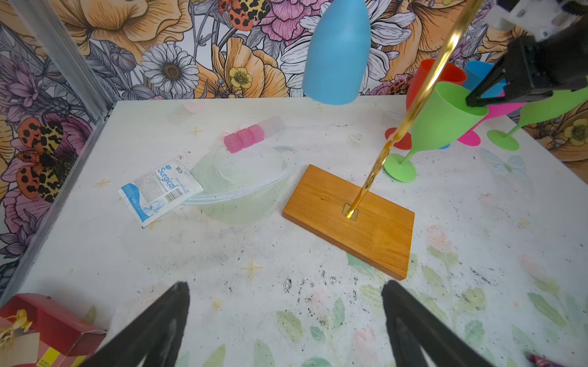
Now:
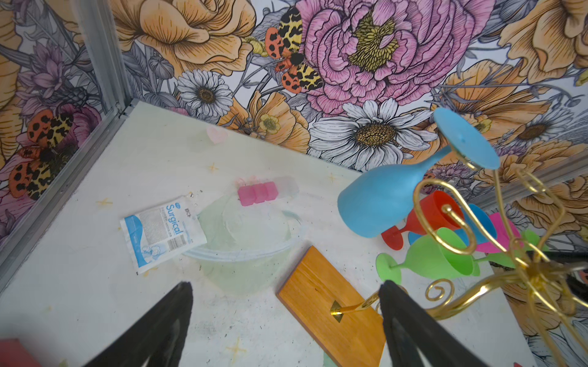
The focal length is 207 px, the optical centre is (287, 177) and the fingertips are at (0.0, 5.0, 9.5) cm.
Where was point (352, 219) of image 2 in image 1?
[320, 95]
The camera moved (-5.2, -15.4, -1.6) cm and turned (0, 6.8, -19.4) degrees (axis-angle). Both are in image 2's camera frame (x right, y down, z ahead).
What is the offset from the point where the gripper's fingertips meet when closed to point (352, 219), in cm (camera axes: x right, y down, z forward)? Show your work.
In image 1: (320, 95)
Lens distortion: small
Corrected for the turn = (320, 95) rotated by (0, -6.8, 19.4) degrees = (320, 108)
Parallax in y = 108 − 219 = -111 px
Pixels from centre = 108 − 177 = -69 px
Depth = (focal length × move down − pixels from centre × move ahead) / parallax = (207 × (-15.4) − (-69) × (-1.6)) / (-111) = (-3187.8 − 110.4) / (-111) = -3298.2 / (-111) = 29.7 cm
Right of the camera ≈ 9.3 cm
Down from the camera ≈ 5.6 cm
From the fingertips = (right, down, depth) − fingertips = (9.3, 5.6, 29.7) − (0.0, 5.0, 9.5) = (9.3, 0.6, 20.2) cm
Between the fingers? no
